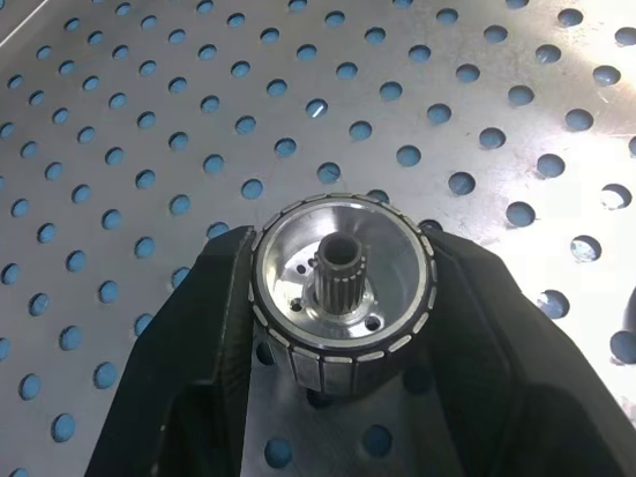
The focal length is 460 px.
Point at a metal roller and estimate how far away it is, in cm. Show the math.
Pixel: (341, 291)
Edge pixels: (254, 294), (433, 294)
Apparent size = 433 − 254 = 179 px
Physical size ≈ 3.6 cm
Depth = focal length × physical size ÷ apparent size = 460 × 3.6 ÷ 179 = 9.3 cm
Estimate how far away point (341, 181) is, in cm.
12.4
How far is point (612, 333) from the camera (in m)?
0.096
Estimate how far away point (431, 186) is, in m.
0.118
